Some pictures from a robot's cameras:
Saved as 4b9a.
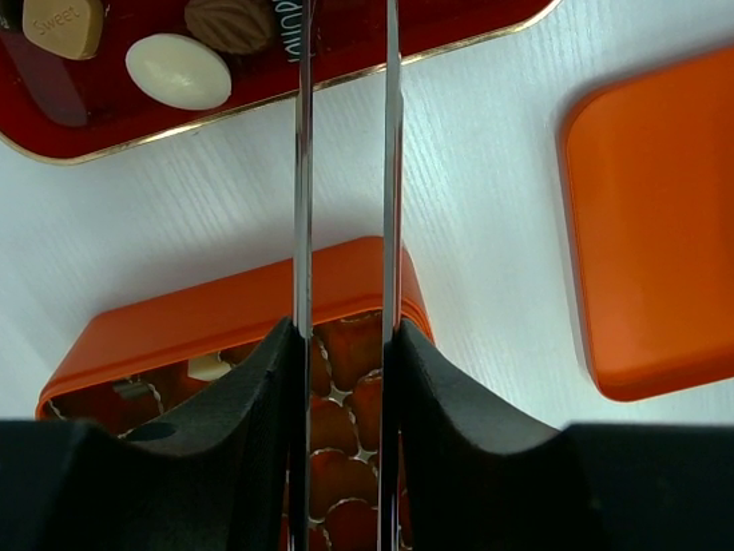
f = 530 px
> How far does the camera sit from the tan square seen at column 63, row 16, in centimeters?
I'd estimate 19.1 cm.
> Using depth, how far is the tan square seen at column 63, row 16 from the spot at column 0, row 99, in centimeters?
Roughly 4.6 cm in a straight line.
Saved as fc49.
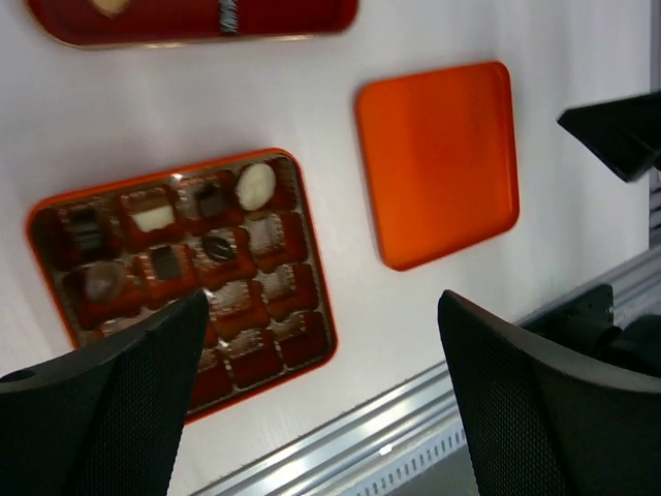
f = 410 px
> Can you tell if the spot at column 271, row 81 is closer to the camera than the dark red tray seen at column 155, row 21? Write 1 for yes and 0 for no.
0
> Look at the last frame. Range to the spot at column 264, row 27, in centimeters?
Looks like 32.4 cm.
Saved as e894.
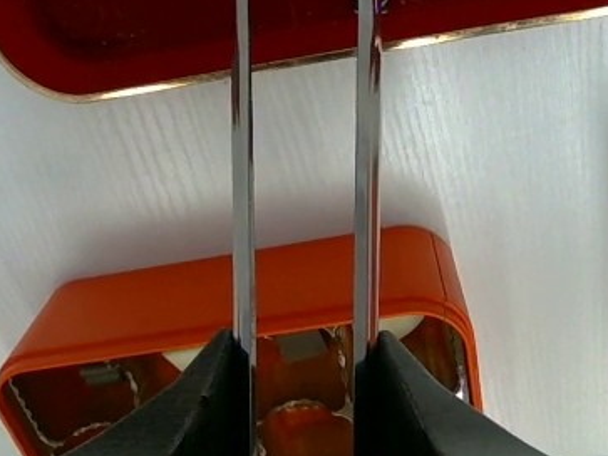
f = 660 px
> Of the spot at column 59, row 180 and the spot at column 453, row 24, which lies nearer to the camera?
I'd say the spot at column 453, row 24.
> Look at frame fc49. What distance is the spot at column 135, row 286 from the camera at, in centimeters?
Looks like 31.0 cm.
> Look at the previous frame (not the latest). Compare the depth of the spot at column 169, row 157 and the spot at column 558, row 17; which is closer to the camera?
The spot at column 169, row 157.
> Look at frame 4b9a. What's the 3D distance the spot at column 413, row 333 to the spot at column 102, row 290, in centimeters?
roughly 20.4 cm
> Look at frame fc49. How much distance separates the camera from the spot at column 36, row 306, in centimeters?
29.8 cm.
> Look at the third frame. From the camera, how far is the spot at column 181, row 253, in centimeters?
Close to 28.2 cm.
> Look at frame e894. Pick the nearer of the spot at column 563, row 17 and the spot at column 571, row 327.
Looks like the spot at column 563, row 17.
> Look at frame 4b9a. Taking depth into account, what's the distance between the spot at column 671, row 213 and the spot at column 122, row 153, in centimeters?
Around 26.4 cm.
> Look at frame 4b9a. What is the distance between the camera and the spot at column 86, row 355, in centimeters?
24.0 cm.
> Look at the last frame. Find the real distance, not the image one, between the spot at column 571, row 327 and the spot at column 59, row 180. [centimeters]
Around 22.8 cm, point to point.
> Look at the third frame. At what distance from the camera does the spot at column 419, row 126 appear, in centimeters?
Depth: 24.9 cm.
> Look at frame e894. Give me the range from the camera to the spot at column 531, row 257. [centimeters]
Looks like 27.2 cm.
